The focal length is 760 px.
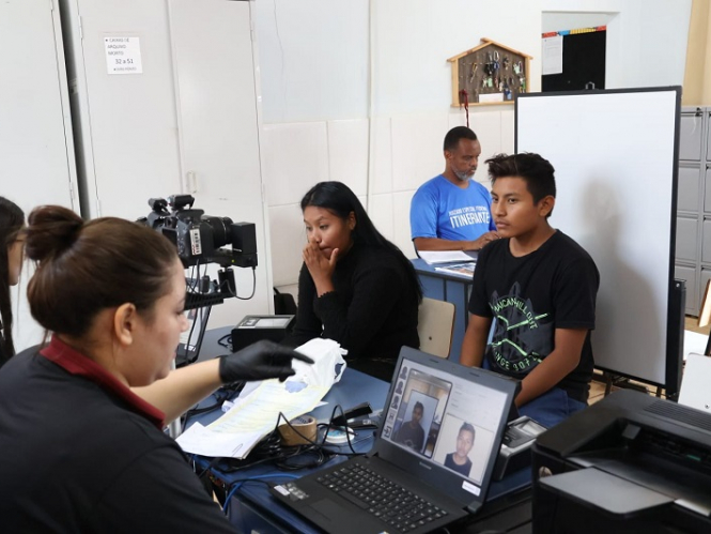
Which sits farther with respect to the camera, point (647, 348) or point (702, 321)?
point (702, 321)

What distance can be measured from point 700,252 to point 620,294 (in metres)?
2.89

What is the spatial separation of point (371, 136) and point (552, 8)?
5.95 ft

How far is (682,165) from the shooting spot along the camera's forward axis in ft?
16.7

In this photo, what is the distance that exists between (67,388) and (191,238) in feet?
2.97

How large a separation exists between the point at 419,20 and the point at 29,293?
13.3 feet

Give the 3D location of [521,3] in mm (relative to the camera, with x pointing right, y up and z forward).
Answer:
(1132, 1797, 5194)

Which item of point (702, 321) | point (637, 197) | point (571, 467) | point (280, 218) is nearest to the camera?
point (571, 467)

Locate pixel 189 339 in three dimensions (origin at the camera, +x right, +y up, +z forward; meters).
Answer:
(-0.57, -0.25, 2.61)

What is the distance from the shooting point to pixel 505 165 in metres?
2.45

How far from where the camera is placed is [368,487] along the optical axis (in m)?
1.51

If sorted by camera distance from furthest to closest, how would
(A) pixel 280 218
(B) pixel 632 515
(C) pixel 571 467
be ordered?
(A) pixel 280 218 > (C) pixel 571 467 > (B) pixel 632 515

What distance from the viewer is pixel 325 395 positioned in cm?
206

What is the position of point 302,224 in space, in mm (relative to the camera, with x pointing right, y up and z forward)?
(-313, 250, 4445)

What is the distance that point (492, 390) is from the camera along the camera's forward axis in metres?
1.44

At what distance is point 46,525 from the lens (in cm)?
103

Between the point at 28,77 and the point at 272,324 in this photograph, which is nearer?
the point at 272,324

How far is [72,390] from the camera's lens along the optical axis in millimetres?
1103

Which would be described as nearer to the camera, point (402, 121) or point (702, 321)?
point (702, 321)

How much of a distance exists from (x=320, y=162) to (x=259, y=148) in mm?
737

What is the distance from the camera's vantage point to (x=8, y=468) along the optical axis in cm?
105

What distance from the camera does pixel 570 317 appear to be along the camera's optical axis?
2222 millimetres

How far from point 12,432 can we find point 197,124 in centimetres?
272
